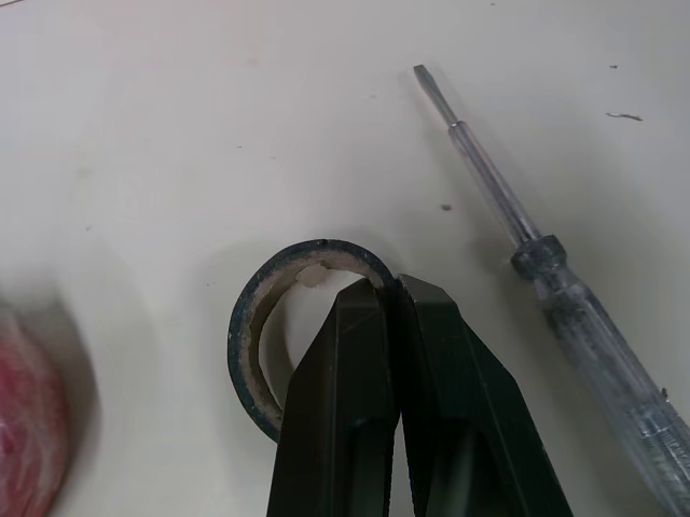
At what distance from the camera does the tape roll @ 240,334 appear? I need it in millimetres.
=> 93 millimetres.
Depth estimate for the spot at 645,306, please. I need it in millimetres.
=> 100 millimetres.
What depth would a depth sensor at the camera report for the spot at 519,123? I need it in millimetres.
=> 121 millimetres.
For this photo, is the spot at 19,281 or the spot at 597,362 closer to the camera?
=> The spot at 597,362.
